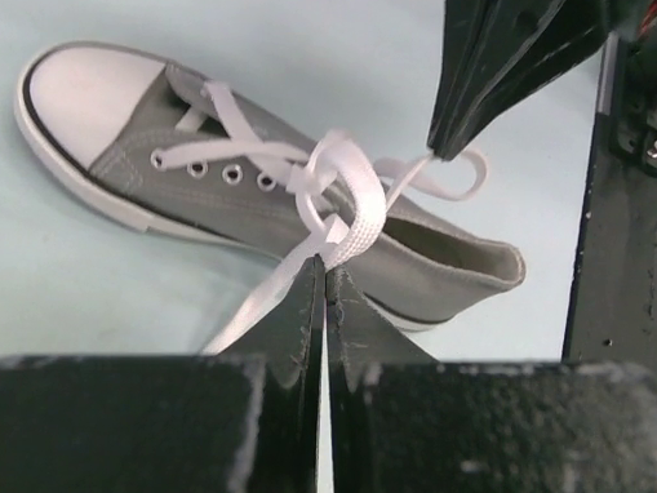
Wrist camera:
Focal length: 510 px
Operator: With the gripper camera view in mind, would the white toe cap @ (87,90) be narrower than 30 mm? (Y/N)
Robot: N.
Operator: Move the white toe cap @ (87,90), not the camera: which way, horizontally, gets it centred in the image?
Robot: Right.
